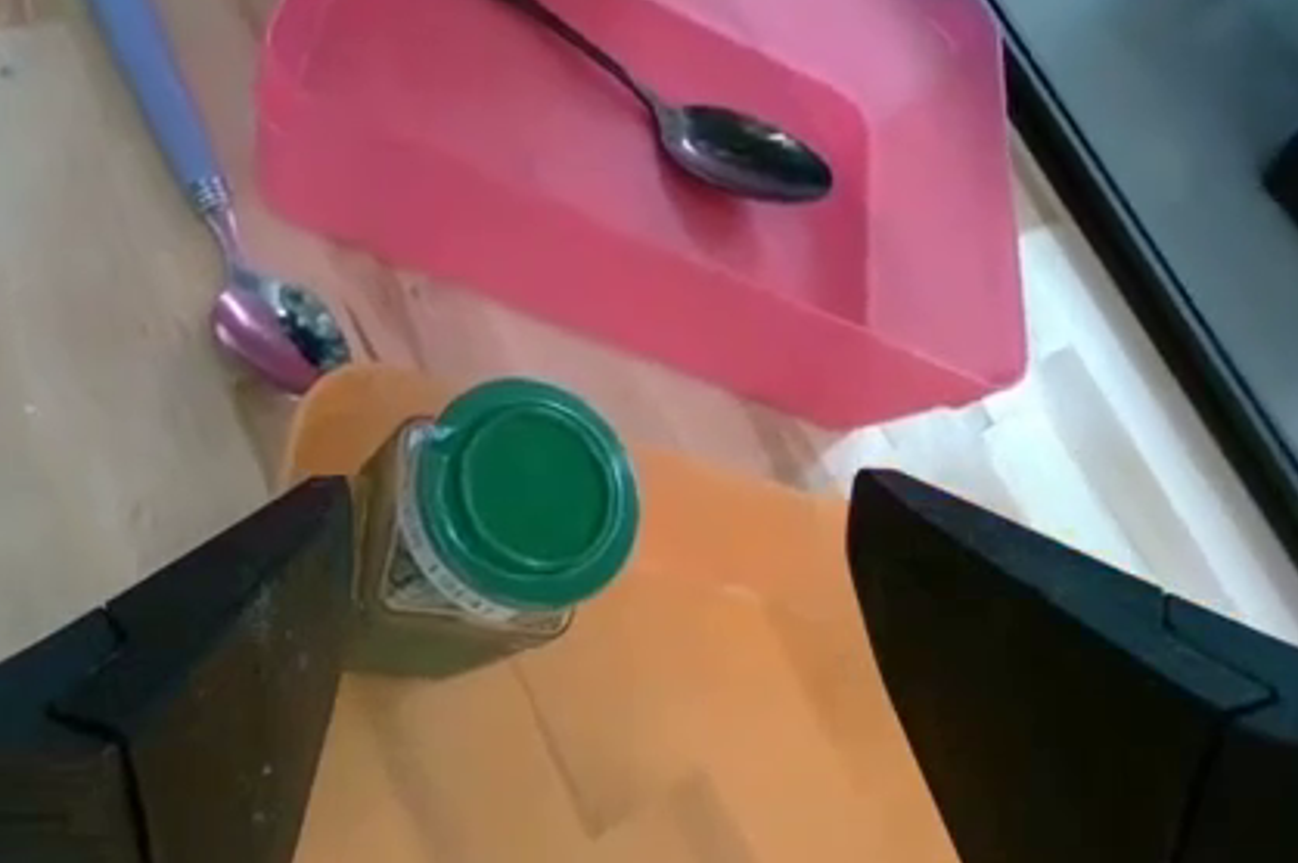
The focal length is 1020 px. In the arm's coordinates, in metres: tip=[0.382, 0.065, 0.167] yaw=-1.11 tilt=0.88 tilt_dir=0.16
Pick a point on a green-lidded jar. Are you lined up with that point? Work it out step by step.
Green-lidded jar: at (495, 516)
Spot straight below the gripper: (339, 722)
Offset right in the image ≈ 0.008 m
Offset up in the image ≈ 0.024 m
Image right, in the arm's axes = (cos(yaw), sin(yaw)) = (cos(-1.11), sin(-1.11)) = (0.445, -0.896)
Image up, in the arm's axes = (-sin(yaw), cos(yaw)) = (0.896, 0.445)
Move = offset right × image right + offset up × image up = 0.008 × (0.445, -0.896) + 0.024 × (0.896, 0.445) = (0.025, 0.004) m
Target = tip + move = (0.382, 0.065) + (0.025, 0.004) = (0.407, 0.069) m
Distance to move = √(0.025² + 0.004²) = 0.025 m
Lined up (within 0.02 m)? 0.025 ≥ 0.02, so no
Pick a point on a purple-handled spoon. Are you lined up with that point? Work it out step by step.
Purple-handled spoon: at (274, 327)
Spot straight below the gripper: (339, 722)
Offset right in the image ≈ -0.030 m
Offset up in the image ≈ 0.102 m
Image right, in the arm's axes = (cos(yaw), sin(yaw)) = (cos(-1.11), sin(-1.11)) = (0.445, -0.896)
Image up, in the arm's axes = (-sin(yaw), cos(yaw)) = (0.896, 0.445)
Move = offset right × image right + offset up × image up = -0.030 × (0.445, -0.896) + 0.102 × (0.896, 0.445) = (0.078, 0.072) m
Target = tip + move = (0.382, 0.065) + (0.078, 0.072) = (0.460, 0.137) m
Distance to move = √(0.078² + 0.072²) = 0.106 m
Lined up (within 0.02 m)? 0.106 ≥ 0.02, so no
